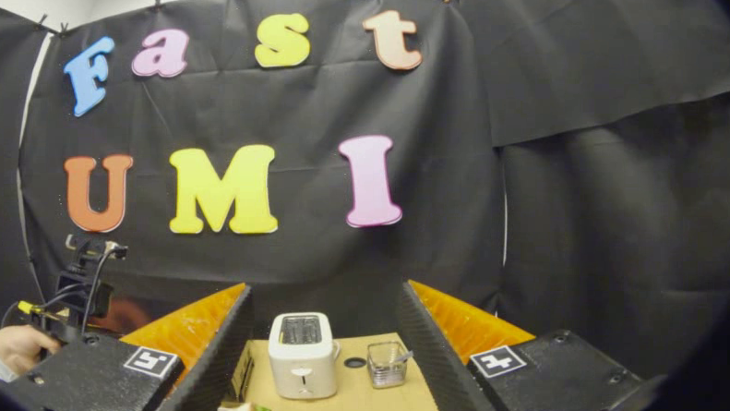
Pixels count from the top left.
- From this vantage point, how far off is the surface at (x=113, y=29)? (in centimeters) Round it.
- 63 centimeters.
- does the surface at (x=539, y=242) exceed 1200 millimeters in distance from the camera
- No.
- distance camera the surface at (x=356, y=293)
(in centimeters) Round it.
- 92 centimeters.
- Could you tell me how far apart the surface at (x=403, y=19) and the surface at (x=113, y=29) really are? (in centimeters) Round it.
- 118 centimeters.
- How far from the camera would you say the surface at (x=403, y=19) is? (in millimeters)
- 915 millimeters.
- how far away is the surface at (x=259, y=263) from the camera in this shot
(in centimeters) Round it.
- 86 centimeters.
